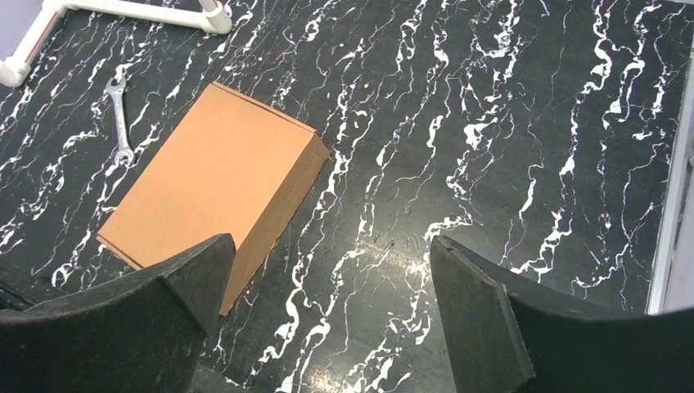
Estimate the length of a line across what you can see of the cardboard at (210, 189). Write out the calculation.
True size: about 19.7 cm
Opposite edges: (158, 154), (278, 235)
Size in pixels = sqrt((278 - 158)^2 + (235 - 154)^2) = 145 px
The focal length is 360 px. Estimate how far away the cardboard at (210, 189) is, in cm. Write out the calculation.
Depth = focal length * true size / size in pixels = 360 * 19.7 / 145 = 48.9 cm
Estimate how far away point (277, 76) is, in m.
0.568
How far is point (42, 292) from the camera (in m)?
0.508
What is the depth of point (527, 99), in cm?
49.2
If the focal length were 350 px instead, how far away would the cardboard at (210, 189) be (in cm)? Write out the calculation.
Depth = focal length * true size / size in pixels = 350 * 19.7 / 145 = 47.6 cm
